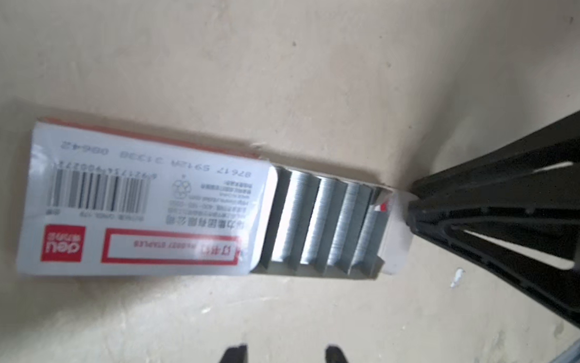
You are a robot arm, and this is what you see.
lens-to-surface at [220, 250] distance:
121 mm
lens-to-card sleeve at [136, 198] distance:
107 mm
lens-to-surface at [5, 332] distance:
107 mm
lens-to-surface at [315, 326] distance:
162 mm
lens-to-surface at [241, 5] distance:
117 mm
